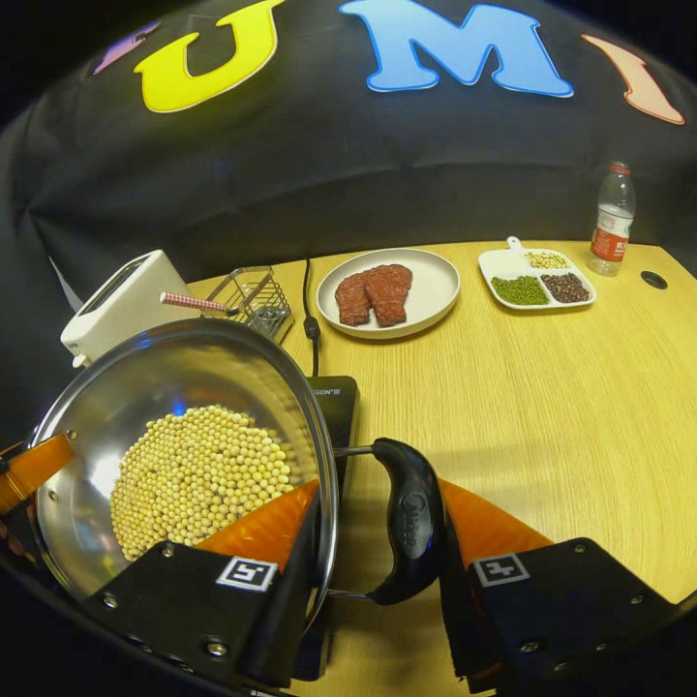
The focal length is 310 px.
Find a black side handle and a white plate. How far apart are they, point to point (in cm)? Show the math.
Black side handle: pixel (415, 501), depth ≈ 10.5 cm
White plate: pixel (437, 279), depth ≈ 45.4 cm
Difference in the image plane ≈ 21.5 cm
Depth difference = 45.4 - 10.5 = 34.9 cm
Total distance = sqrt(difference in the image plane^2 + depth difference^2) = sqrt(21.5^2 + 34.9^2) = 41.0 cm
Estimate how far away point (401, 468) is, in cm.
12.2
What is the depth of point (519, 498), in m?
0.223
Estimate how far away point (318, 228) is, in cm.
54.8
